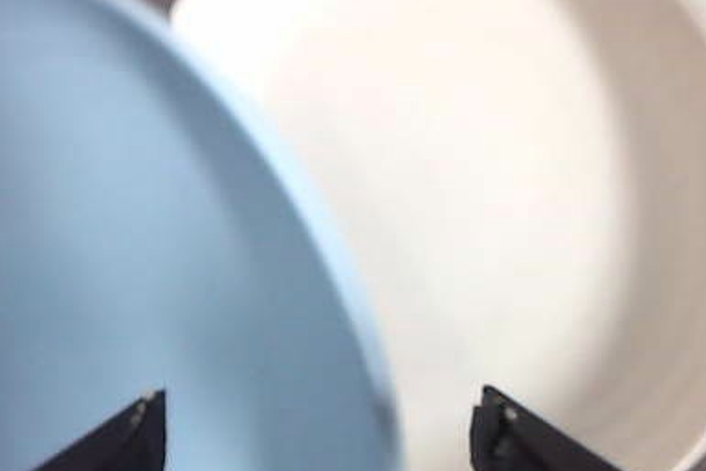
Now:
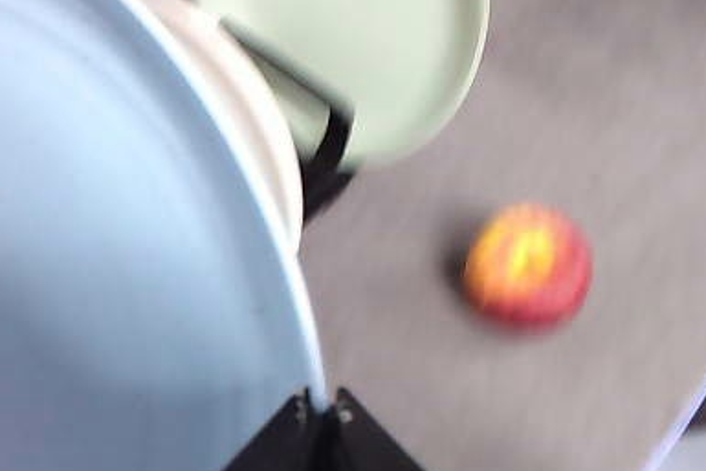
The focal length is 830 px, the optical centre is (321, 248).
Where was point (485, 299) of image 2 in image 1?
out of view
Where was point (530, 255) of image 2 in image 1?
out of view
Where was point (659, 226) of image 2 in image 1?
out of view
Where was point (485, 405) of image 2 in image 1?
out of view
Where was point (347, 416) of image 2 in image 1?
on the gripper
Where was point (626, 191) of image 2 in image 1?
out of view
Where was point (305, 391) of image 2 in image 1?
on the gripper
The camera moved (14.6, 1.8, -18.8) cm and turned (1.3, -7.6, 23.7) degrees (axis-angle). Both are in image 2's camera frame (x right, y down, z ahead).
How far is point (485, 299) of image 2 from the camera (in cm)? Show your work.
Same point in image 1: out of view, so can't triangulate
Depth by eye ≈ 47.4 cm
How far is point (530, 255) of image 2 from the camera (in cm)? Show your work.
Same point in image 1: out of view, so can't triangulate
Depth by eye ≈ 46.4 cm
